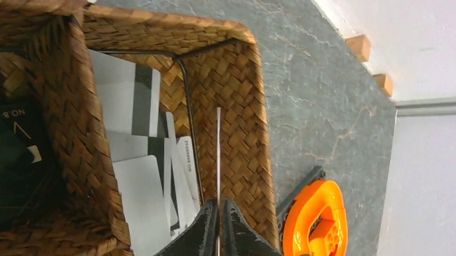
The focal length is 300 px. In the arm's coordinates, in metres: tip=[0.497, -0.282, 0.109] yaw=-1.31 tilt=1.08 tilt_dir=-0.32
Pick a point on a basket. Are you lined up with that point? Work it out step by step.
Basket: at (243, 140)
Spot straight below the gripper: (142, 194)
Gap right in the image ~ 0.057 m
Gap up in the image ~ 0.035 m
Image right, in the arm's axes = (cos(yaw), sin(yaw)) = (cos(-1.31), sin(-1.31)) = (0.258, -0.966)
Image up, in the arm's axes = (-sin(yaw), cos(yaw)) = (0.966, 0.258)
Move = gap right * image right + gap up * image up = 0.057 * (0.258, -0.966) + 0.035 * (0.966, 0.258) = (0.049, -0.046) m
New position = tip + move = (0.497, -0.282) + (0.049, -0.046) = (0.546, -0.328) m
Length of the move = sqrt(0.049**2 + (-0.046)**2) = 0.067 m
Lined up (within 0.02 m)? 0.067 >= 0.02, so no
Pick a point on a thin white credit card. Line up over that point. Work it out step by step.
Thin white credit card: at (219, 161)
Spot straight below the gripper: (142, 194)
Gap right in the image ~ 0.054 m
Gap up in the image ~ 0.020 m
Image right, in the arm's axes = (cos(yaw), sin(yaw)) = (cos(-1.31), sin(-1.31)) = (0.258, -0.966)
Image up, in the arm's axes = (-sin(yaw), cos(yaw)) = (0.966, 0.258)
Move = gap right * image right + gap up * image up = 0.054 * (0.258, -0.966) + 0.020 * (0.966, 0.258) = (0.033, -0.047) m
New position = tip + move = (0.497, -0.282) + (0.033, -0.047) = (0.530, -0.329) m
Length of the move = sqrt(0.033**2 + (-0.047)**2) = 0.057 m
Lined up before the move (within 0.02 m)? 0.057 >= 0.02, so no
